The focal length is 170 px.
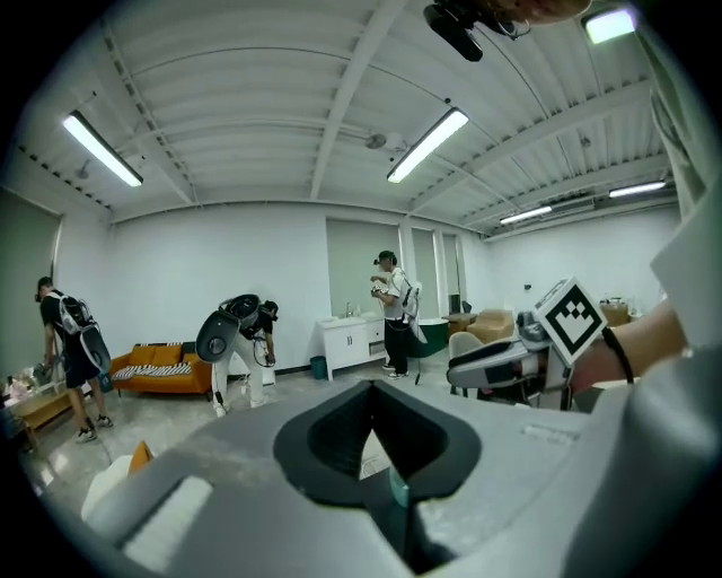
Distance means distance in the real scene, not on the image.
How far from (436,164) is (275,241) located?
2.523 metres

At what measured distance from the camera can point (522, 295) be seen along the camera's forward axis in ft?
11.259

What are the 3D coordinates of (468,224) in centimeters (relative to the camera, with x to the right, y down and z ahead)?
(244.2, -155.9, 344.6)

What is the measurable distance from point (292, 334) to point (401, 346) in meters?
1.581

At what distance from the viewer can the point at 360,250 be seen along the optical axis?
292.9 cm

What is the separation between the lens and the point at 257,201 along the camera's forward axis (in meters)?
2.212

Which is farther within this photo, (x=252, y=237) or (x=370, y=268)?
(x=370, y=268)

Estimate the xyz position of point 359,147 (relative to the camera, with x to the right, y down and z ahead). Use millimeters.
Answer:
(-49, -1641, 1602)

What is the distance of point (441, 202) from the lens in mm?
2913

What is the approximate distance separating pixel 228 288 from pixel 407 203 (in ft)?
10.961

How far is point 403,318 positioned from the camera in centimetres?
212.3

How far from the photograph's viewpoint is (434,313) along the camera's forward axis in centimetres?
360.1

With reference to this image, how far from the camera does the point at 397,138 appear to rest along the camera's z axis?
124.2 cm

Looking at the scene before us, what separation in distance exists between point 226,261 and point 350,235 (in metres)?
2.007

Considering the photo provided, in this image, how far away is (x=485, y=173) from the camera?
191.3 centimetres

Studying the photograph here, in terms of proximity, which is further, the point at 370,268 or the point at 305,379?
the point at 370,268

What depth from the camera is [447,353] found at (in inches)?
105.99

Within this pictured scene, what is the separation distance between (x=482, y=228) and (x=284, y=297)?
16.001 ft

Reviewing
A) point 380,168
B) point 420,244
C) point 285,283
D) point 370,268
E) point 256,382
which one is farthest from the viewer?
point 420,244

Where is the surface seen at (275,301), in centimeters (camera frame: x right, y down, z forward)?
(-128.6, 16.1, 233.0)

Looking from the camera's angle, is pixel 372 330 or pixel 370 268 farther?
pixel 370 268

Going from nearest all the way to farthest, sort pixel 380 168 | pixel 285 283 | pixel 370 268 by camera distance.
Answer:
pixel 380 168 < pixel 285 283 < pixel 370 268

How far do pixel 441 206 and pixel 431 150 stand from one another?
1982mm
